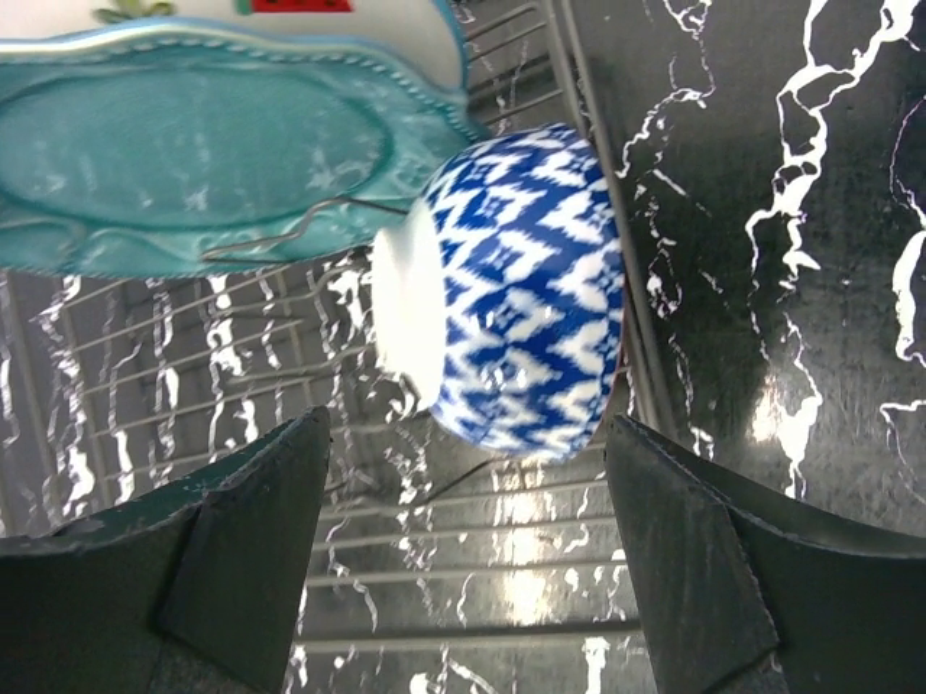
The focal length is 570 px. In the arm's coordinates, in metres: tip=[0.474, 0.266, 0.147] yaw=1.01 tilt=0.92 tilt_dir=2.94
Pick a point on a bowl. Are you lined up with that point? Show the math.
Bowl: pixel (499, 273)
Spot straight below the gripper: (488, 418)
Gap right in the image ≈ 0.009 m
Gap up in the image ≈ 0.041 m
Image right, in the arm's axes = (cos(yaw), sin(yaw)) = (cos(1.01), sin(1.01)) = (0.532, 0.847)
Image up, in the arm's axes = (-sin(yaw), cos(yaw)) = (-0.847, 0.532)
Move = gap right × image right + gap up × image up = 0.009 × (0.532, 0.847) + 0.041 × (-0.847, 0.532) = (-0.030, 0.029) m
Goal = tip + move = (0.474, 0.266) + (-0.030, 0.029) = (0.444, 0.295) m
Length of the move = √((-0.030)² + 0.029²) = 0.042 m
Lined up (within 0.02 m)? 0.042 ≥ 0.02, so no
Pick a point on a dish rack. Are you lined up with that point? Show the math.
Dish rack: pixel (449, 550)
Spot straight below the gripper: (488, 418)
Gap right in the image ≈ -0.074 m
Gap up in the image ≈ -0.091 m
Image right, in the arm's axes = (cos(yaw), sin(yaw)) = (cos(1.01), sin(1.01)) = (0.532, 0.847)
Image up, in the arm's axes = (-sin(yaw), cos(yaw)) = (-0.847, 0.532)
Move = gap right × image right + gap up × image up = -0.074 × (0.532, 0.847) + (-0.091) × (-0.847, 0.532) = (0.038, -0.111) m
Goal = tip + move = (0.474, 0.266) + (0.038, -0.111) = (0.512, 0.155) m
Length of the move = √(0.038² + (-0.111)²) = 0.117 m
Lined up (within 0.02 m)? 0.117 ≥ 0.02, so no
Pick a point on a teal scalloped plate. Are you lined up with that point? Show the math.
Teal scalloped plate: pixel (146, 188)
Spot straight below the gripper: (488, 418)
Gap right in the image ≈ -0.132 m
Gap up in the image ≈ 0.080 m
Image right, in the arm's axes = (cos(yaw), sin(yaw)) = (cos(1.01), sin(1.01)) = (0.532, 0.847)
Image up, in the arm's axes = (-sin(yaw), cos(yaw)) = (-0.847, 0.532)
Move = gap right × image right + gap up × image up = -0.132 × (0.532, 0.847) + 0.080 × (-0.847, 0.532) = (-0.138, -0.069) m
Goal = tip + move = (0.474, 0.266) + (-0.138, -0.069) = (0.336, 0.197) m
Length of the move = √((-0.138)² + (-0.069)²) = 0.154 m
Lined up (within 0.02 m)? 0.154 ≥ 0.02, so no
